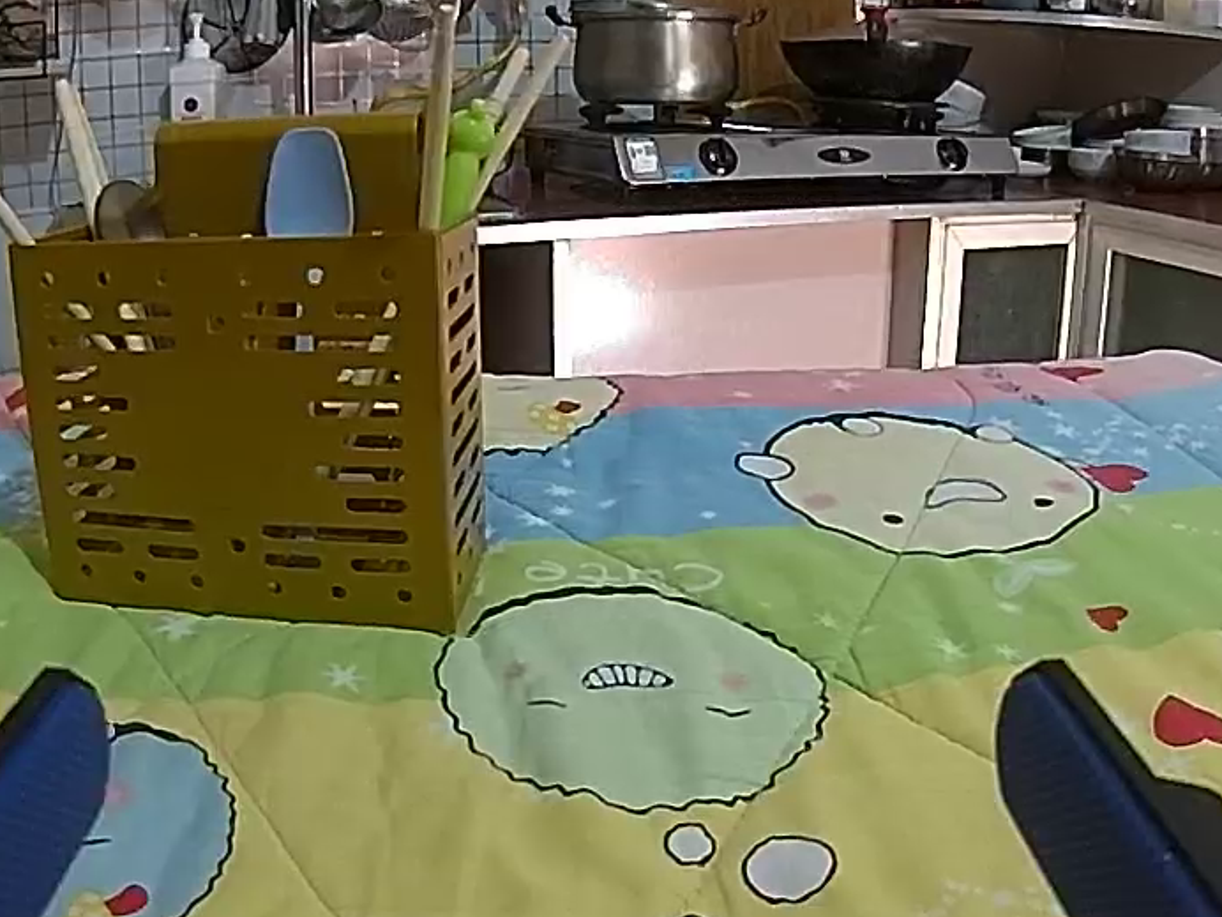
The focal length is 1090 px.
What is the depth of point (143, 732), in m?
0.280
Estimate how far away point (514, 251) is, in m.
1.335
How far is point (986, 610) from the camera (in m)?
0.331
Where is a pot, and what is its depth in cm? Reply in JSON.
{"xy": [645, 48], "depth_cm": 148.2}
